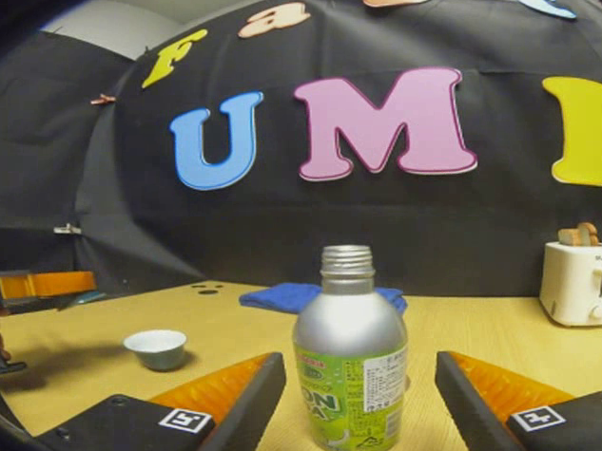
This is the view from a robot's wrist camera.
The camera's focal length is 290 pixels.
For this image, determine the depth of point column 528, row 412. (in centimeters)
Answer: 4.8 cm
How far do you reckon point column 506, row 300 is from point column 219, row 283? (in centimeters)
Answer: 78.5 cm
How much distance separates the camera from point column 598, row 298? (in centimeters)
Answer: 23.5 cm
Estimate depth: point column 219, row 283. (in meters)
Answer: 0.853 m
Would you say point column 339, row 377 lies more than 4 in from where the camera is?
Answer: yes
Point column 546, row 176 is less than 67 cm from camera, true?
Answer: yes
